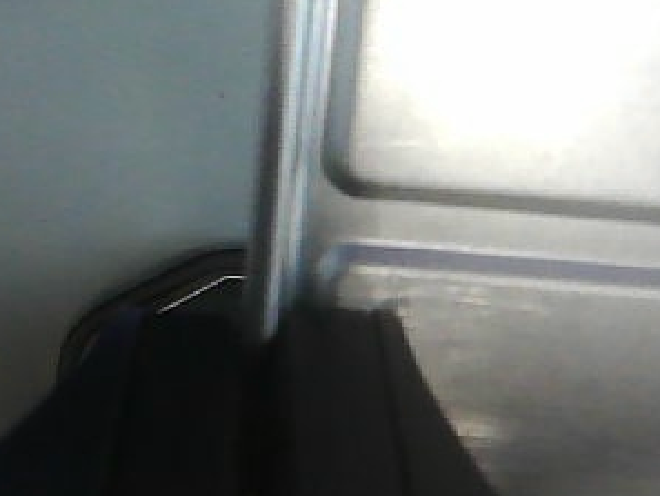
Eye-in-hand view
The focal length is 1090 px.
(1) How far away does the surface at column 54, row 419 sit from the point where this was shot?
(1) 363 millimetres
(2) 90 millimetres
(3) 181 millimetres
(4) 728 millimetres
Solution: 2
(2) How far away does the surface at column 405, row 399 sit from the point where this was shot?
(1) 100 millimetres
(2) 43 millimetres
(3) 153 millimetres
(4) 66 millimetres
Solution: 1
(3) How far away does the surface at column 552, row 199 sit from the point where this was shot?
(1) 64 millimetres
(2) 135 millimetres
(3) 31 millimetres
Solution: 2
